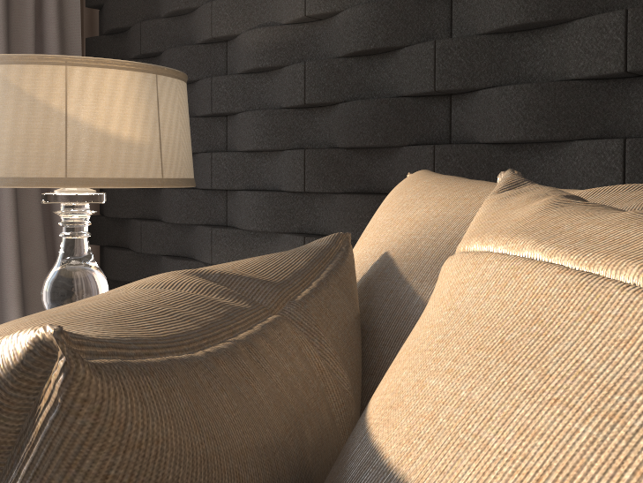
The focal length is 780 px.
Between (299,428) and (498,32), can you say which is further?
(498,32)

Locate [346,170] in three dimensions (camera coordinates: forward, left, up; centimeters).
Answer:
(170, -5, 16)

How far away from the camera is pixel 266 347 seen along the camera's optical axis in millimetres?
449

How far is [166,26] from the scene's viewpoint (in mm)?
2285

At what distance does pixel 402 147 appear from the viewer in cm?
156

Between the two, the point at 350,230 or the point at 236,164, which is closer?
the point at 350,230

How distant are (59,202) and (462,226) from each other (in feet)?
3.46

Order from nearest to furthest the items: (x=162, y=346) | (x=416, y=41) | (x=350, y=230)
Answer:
(x=162, y=346)
(x=416, y=41)
(x=350, y=230)

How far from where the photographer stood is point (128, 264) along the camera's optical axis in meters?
2.51

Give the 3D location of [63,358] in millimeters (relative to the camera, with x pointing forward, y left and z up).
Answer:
(215, 68, -31)

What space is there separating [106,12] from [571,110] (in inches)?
70.0

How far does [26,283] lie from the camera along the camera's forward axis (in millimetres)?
2596

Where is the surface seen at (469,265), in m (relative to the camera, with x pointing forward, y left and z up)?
(0.39, -0.08, -0.01)

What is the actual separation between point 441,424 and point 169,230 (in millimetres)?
2098

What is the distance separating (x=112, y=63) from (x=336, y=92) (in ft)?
1.66

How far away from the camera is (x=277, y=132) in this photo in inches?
73.6

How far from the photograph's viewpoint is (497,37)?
136cm

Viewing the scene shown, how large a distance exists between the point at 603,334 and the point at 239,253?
1.79 meters

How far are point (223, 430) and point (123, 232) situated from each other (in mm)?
2363

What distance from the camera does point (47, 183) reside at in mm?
1358

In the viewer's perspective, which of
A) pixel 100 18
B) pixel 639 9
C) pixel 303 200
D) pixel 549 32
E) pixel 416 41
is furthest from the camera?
pixel 100 18

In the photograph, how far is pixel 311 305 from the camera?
58cm

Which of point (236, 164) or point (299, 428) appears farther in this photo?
point (236, 164)
